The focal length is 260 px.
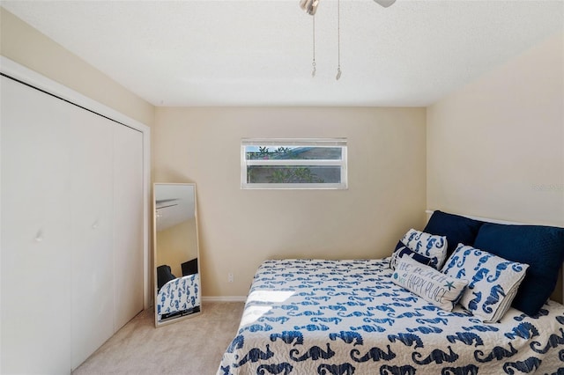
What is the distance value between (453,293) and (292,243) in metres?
1.67

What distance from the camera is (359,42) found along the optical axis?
1680 mm

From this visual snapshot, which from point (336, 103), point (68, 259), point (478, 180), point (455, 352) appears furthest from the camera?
point (336, 103)

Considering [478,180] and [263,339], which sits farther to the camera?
[478,180]

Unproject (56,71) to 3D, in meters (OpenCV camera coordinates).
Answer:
(-1.52, -0.78, 1.74)

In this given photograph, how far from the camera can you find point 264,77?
2.20m

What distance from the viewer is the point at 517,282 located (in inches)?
59.8

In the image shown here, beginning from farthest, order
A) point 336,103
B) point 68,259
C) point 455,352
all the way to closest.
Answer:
point 336,103
point 68,259
point 455,352

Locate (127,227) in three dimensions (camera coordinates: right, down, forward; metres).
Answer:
(-1.51, 0.39, 2.52)

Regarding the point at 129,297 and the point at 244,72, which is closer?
the point at 244,72

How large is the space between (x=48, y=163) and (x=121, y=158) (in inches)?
30.1

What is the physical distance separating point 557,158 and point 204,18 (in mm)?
2318

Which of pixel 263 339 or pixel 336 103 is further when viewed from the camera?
pixel 336 103

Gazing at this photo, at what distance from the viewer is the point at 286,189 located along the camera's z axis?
3.01m

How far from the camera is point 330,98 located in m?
2.71

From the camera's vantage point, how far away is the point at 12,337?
1.46 metres

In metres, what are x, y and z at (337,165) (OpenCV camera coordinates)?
(0.67, -0.27, 3.10)

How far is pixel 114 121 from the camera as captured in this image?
92.1 inches

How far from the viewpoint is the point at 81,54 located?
1.86 metres

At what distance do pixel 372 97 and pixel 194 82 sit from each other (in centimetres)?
177

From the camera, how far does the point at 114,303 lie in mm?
2340

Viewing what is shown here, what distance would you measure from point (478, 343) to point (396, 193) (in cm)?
184

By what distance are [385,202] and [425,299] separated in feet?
4.46
